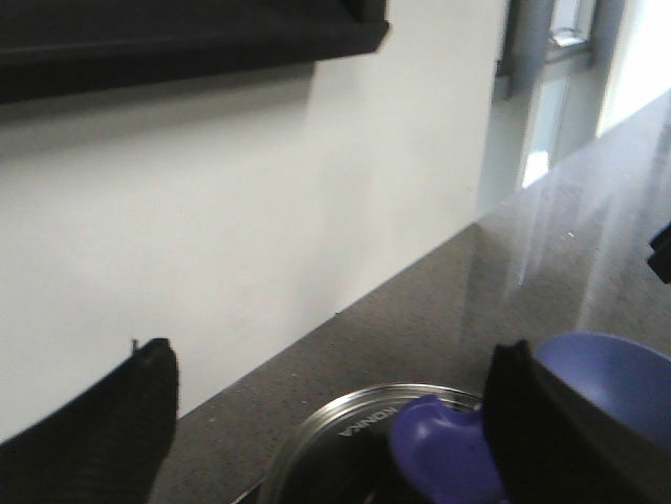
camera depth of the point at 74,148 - 315 mm
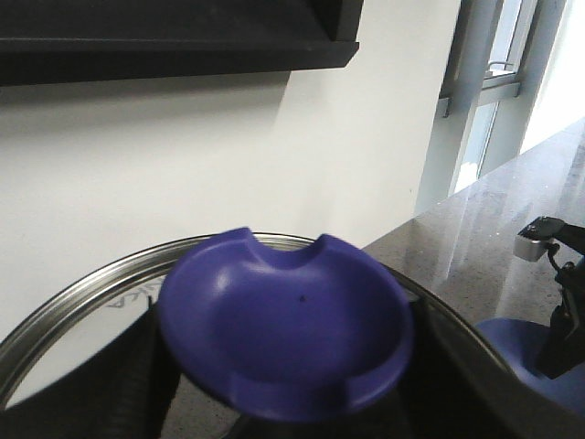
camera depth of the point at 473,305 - 599 mm
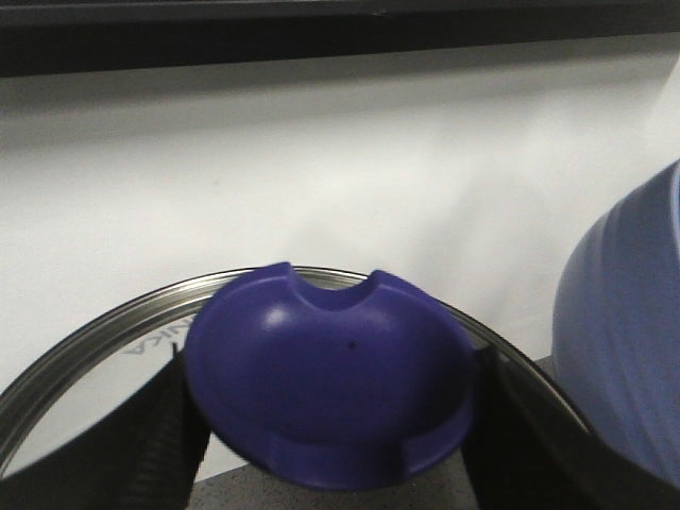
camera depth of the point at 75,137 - 250 mm
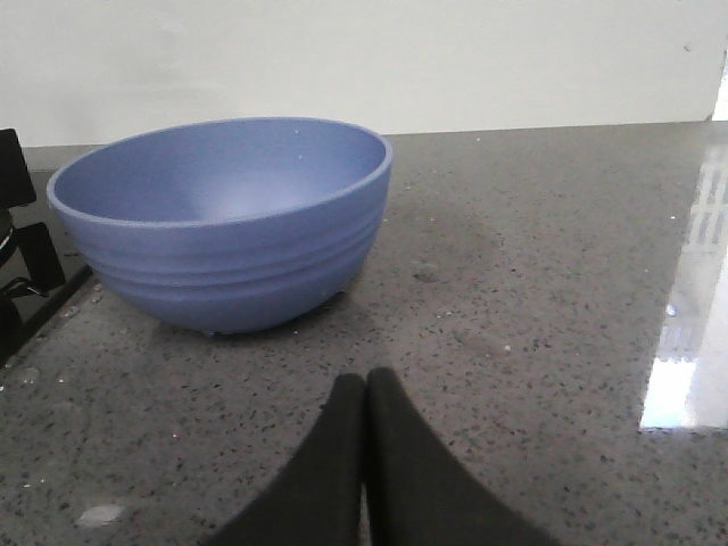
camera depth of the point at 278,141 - 319 mm
